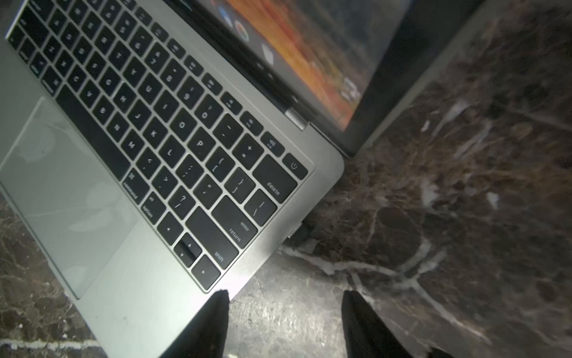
**Before approaching the keyboard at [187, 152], how far must I move horizontally and vertically to be lined up? Measure in centimetres.**
6.8 cm to the left; 4.4 cm up.

**Forward distance along the gripper's axis, fingertips to the keyboard? Measure in centimetres.**
7.2 cm.

